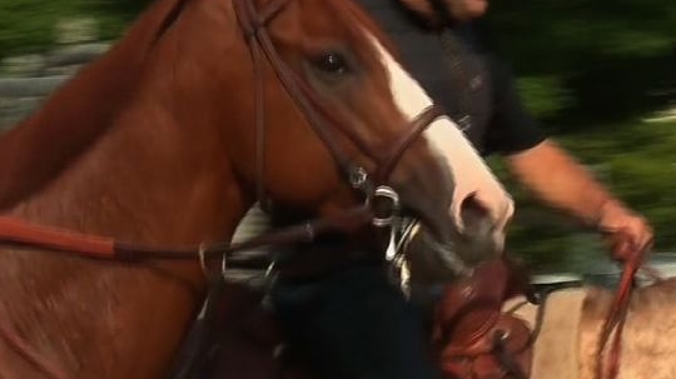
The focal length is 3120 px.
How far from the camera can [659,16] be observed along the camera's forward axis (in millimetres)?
11930

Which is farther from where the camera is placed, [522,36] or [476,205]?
[522,36]

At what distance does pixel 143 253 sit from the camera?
6.71 m

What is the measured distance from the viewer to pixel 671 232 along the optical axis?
12.0m

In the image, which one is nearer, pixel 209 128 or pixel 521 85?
pixel 209 128

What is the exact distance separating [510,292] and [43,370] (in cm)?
160

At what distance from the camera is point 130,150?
265 inches

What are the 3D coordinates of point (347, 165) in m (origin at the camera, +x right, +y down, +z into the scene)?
(0.02, -0.05, 6.43)

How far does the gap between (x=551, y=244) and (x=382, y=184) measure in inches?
188

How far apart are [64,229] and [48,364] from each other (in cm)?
31

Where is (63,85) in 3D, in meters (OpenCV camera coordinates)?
(-0.61, -0.23, 6.88)

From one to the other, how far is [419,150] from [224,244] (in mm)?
607

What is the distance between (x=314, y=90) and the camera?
21.1 ft

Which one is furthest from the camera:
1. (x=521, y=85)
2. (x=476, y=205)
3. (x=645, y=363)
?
(x=521, y=85)

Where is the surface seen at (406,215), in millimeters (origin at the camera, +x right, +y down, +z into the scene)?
(141, 54, 6441)

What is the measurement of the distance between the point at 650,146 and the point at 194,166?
5.77 meters

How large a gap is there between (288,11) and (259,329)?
126 centimetres

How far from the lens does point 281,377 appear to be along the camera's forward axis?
292 inches

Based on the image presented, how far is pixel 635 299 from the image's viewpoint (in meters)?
7.70

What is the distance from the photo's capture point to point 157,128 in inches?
262

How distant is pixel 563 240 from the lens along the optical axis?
1076 cm

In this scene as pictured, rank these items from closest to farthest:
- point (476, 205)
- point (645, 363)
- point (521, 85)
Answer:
1. point (476, 205)
2. point (645, 363)
3. point (521, 85)

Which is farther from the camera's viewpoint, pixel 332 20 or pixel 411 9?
pixel 411 9
